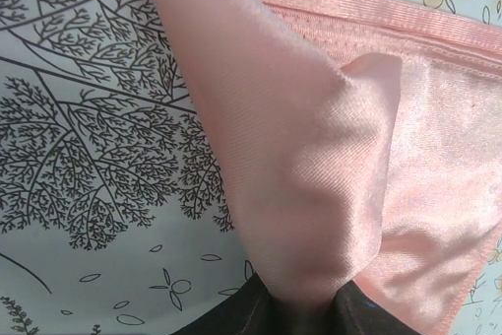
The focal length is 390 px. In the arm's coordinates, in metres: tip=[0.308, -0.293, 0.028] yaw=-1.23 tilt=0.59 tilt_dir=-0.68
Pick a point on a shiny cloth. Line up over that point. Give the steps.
Shiny cloth: pixel (422, 93)
Spot straight below the gripper: (293, 260)
Gap right in the image ≈ 0.052 m
Gap up in the image ≈ 0.060 m
Image right, in the arm's axes = (cos(yaw), sin(yaw)) = (cos(-1.23), sin(-1.23)) = (0.334, -0.942)
Image up, in the arm's axes = (-sin(yaw), cos(yaw)) = (0.942, 0.334)
Move = gap right × image right + gap up × image up = 0.052 × (0.334, -0.942) + 0.060 × (0.942, 0.334) = (0.074, -0.029) m
Goal = tip + move = (0.308, -0.293) + (0.074, -0.029) = (0.382, -0.322) m
Length of the move = √(0.074² + (-0.029)²) = 0.079 m
Already lined up (within 0.02 m)? 0.079 ≥ 0.02, so no
